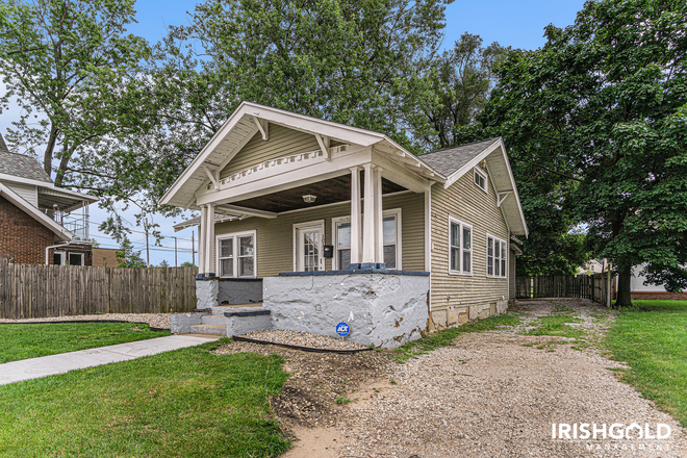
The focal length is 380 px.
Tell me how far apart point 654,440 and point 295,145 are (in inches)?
264

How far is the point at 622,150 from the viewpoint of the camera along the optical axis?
1194 cm

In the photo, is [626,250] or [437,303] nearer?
[437,303]

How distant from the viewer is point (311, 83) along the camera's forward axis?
16844 millimetres

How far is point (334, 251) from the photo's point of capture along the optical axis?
32.4ft

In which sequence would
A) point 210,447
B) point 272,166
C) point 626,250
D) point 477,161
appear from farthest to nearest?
point 626,250, point 477,161, point 272,166, point 210,447

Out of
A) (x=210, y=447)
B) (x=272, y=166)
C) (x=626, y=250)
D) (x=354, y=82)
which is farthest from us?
(x=354, y=82)

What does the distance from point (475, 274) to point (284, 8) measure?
15.5 metres

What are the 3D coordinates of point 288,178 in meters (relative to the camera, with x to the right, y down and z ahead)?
(-1.10, -1.01, 7.62)

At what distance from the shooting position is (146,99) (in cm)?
1642

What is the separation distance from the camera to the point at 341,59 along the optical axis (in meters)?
18.0

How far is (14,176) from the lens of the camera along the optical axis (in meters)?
14.6

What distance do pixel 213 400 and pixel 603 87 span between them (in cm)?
1725

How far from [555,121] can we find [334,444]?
54.1 ft

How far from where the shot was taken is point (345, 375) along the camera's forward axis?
483 cm

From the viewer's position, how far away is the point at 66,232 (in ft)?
49.4

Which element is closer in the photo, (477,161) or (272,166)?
(272,166)

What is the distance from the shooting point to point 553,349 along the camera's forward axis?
658 cm

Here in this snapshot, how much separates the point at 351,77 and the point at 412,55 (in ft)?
15.5

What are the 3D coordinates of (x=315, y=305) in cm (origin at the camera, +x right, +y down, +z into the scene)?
(-48, 134, 664)

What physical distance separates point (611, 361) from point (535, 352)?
1.05 m

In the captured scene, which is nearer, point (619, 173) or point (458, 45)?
point (619, 173)

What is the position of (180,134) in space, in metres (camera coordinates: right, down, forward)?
(-7.81, -4.52, 18.17)
